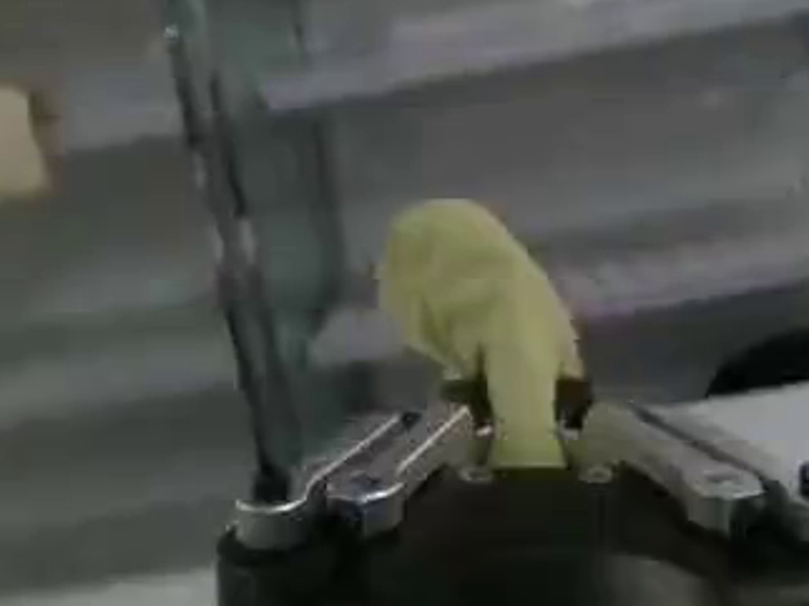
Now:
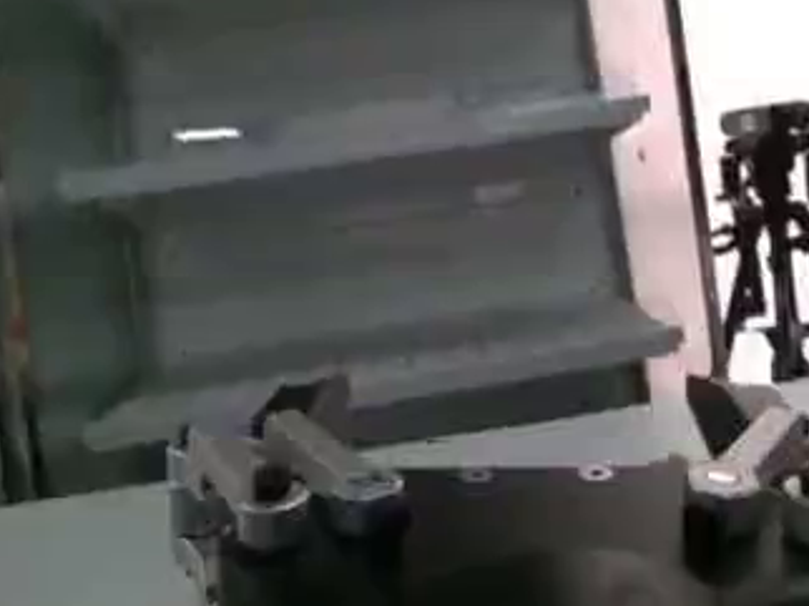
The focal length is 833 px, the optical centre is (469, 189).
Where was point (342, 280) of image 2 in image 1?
[536, 178]
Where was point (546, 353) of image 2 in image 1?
[795, 256]
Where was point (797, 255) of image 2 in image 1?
out of view
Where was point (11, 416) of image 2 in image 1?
[249, 337]
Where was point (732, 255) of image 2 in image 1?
out of view
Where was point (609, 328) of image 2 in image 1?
out of view
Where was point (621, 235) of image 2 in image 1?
out of view
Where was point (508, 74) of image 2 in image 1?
out of view
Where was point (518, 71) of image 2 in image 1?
out of view
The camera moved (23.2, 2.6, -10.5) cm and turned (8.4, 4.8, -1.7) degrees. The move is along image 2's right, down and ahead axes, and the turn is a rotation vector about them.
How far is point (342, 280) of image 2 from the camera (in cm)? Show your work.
Match in image 1: (536, 178)
Lens distortion: small
With the camera's turn undone = (536, 178) rotated by (-8.4, -4.8, 1.7) degrees = (465, 302)
Shift in x = 465 - 342 = 123 px
Pixels from centre = 465 - 469 = -4 px
Depth = (focal length × move right - pixels from centre × move ahead) / shift = (833 × 23.2 - (-4) × (-10.5)) / 123 = (19325.6 - 42) / 123 = 19283.6 / 123 = 156.8 cm
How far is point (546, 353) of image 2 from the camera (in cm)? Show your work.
Match in image 1: (795, 256)
Lens distortion: small
With the camera's turn undone = (795, 256) rotated by (-8.4, -4.8, 1.7) degrees = (719, 386)
Shift in x = 719 - 546 = 173 px
Pixels from centre = 719 - 469 = 250 px
Depth = (focal length × move right - pixels from centre × move ahead) / shift = (833 × 23.2 - 250 × (-10.5)) / 173 = (19325.6 - (-2625)) / 173 = 21950.6 / 173 = 126.9 cm
